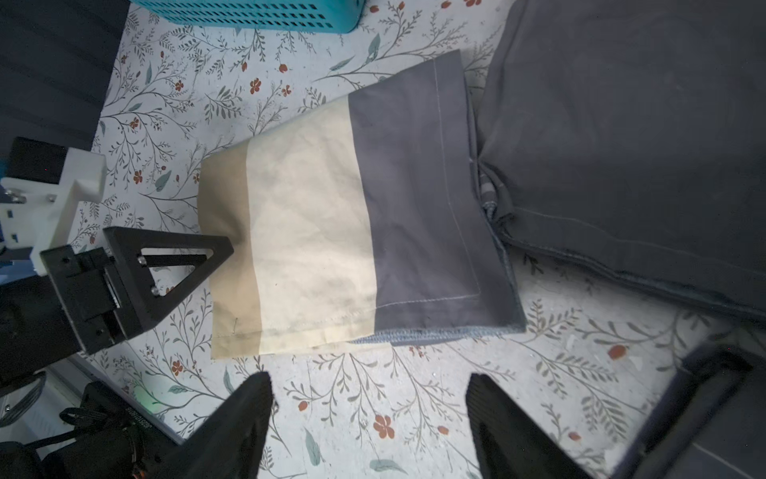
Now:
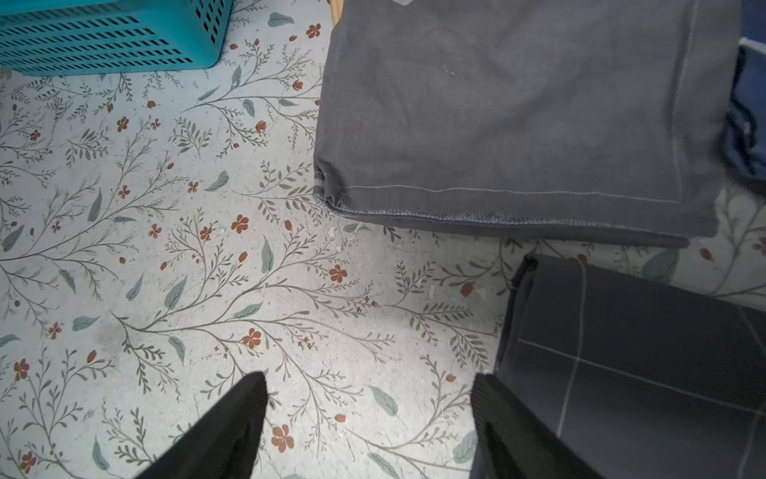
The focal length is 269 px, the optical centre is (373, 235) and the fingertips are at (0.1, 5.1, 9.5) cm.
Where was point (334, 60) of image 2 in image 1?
[513, 47]
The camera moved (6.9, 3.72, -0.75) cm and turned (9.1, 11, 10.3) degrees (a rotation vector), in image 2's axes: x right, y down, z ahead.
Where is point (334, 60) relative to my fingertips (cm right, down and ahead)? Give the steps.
In image 1: (513, 47)
Lens distortion: small
Corrected for the turn = (513, 47) rotated by (-9.1, -11, -10.3) degrees = (417, 100)
Disparity in x = 417 - 334 = 83 px
Pixels from centre = 417 - 373 = 44 px
Depth = (focal length * move right - pixels from centre * move ahead) / disparity = (269 * 6.9 - 44 * (-0.75)) / 83 = (1856.1 - (-33)) / 83 = 1889.1 / 83 = 22.8 cm
Right of the camera ~ -3.2 cm
Down from the camera ~ -13.9 cm
Offset = (right, down, depth) - fingertips = (-3.2, -13.9, 22.8) - (0.1, 5.1, 9.5) = (-3.3, -19.0, 13.3) cm
Would the fingertips close on that exact spot? no
